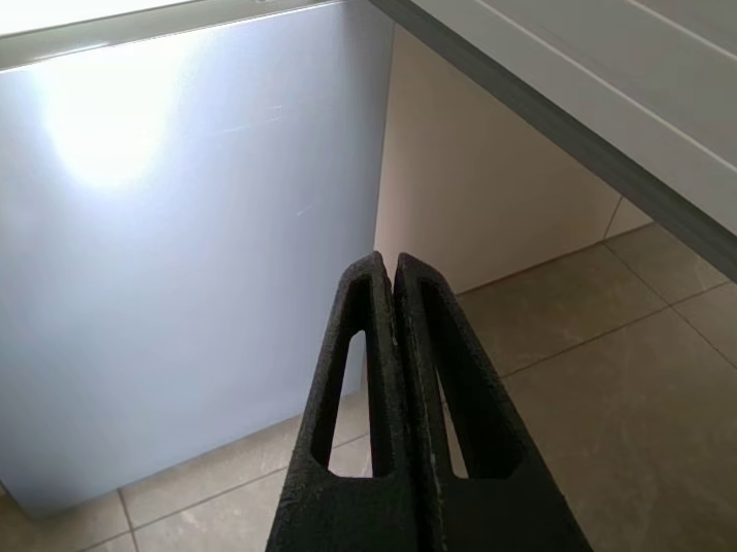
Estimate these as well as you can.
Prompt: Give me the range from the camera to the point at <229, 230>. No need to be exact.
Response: The point at <229, 230> sits about 0.83 meters away.

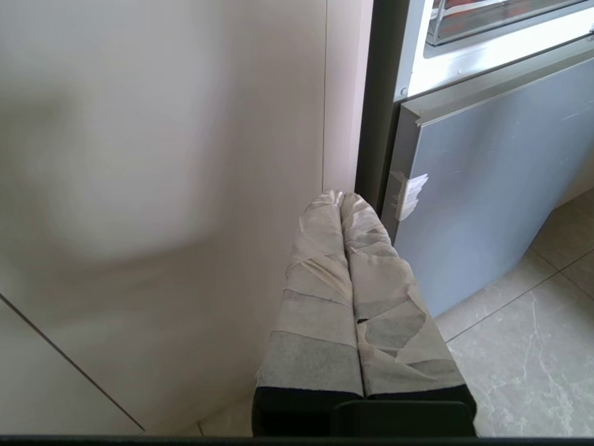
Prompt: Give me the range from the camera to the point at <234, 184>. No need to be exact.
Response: The point at <234, 184> sits about 0.52 meters away.

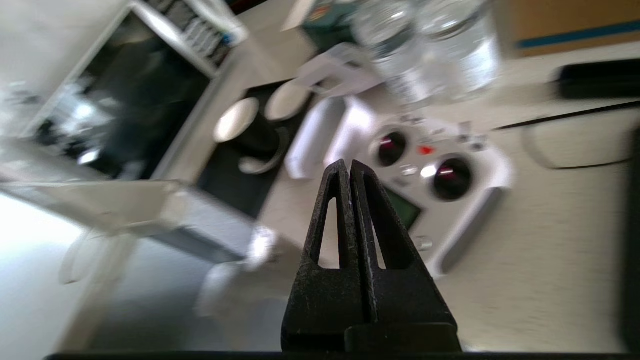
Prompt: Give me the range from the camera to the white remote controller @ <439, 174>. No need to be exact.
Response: The white remote controller @ <439, 174> sits about 0.35 meters away.

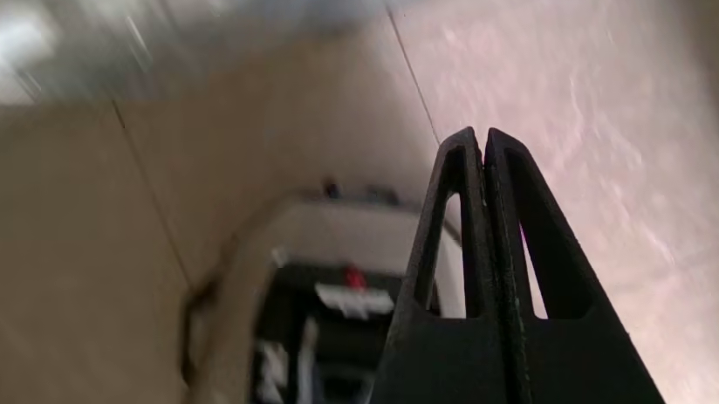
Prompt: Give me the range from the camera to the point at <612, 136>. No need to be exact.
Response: The point at <612, 136> sits about 1.04 meters away.

